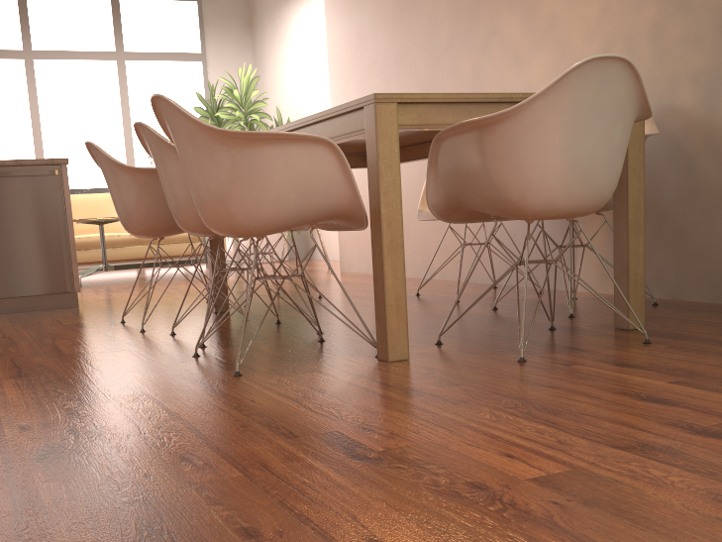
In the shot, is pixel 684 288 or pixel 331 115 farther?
pixel 684 288

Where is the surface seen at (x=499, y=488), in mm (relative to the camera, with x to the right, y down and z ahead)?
(229, 358, 1419)

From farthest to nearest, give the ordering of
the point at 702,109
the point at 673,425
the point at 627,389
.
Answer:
the point at 702,109
the point at 627,389
the point at 673,425

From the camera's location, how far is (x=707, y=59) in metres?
3.73

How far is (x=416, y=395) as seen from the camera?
2.19m

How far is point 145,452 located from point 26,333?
2.58 m

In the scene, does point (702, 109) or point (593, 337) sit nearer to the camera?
point (593, 337)

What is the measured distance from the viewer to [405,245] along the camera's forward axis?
20.5 feet

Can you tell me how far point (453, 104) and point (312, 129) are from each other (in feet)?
1.92

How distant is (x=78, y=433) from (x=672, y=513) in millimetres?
1317

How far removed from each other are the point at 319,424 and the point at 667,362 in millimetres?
1090

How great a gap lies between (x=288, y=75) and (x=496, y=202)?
767 cm

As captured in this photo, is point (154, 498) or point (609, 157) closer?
point (154, 498)

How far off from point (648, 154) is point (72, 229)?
331 cm

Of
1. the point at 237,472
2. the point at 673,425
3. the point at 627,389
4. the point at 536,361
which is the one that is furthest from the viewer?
the point at 536,361

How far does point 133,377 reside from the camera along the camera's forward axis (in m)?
2.70

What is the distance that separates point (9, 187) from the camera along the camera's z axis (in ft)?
16.9

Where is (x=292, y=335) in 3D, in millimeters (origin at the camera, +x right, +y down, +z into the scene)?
(-273, 257, 3478)

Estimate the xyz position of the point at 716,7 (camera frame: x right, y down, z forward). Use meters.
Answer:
(1.43, -1.05, 3.68)

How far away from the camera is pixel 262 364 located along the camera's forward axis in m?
2.81

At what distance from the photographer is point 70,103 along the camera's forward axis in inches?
401

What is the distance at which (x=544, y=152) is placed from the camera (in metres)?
2.61

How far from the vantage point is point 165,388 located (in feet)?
8.12
